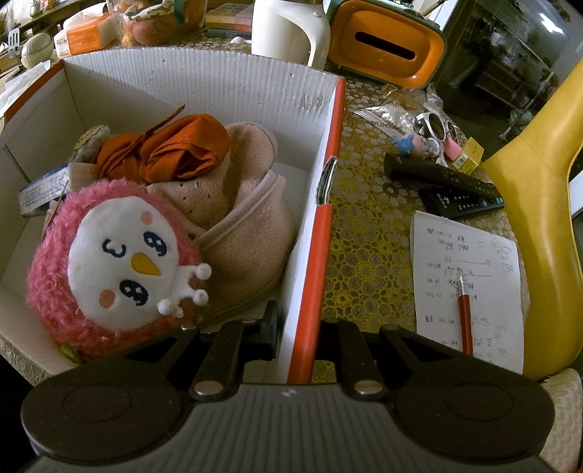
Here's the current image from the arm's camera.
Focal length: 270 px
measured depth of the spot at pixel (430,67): 32.3 centimetres
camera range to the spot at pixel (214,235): 15.3 centimetres
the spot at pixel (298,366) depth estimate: 7.7 centimetres
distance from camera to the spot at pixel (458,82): 161.4 centimetres
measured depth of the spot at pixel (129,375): 5.3 centimetres
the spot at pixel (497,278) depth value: 24.8 centimetres
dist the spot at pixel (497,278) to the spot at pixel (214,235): 30.5 centimetres
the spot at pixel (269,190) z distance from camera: 16.8 centimetres
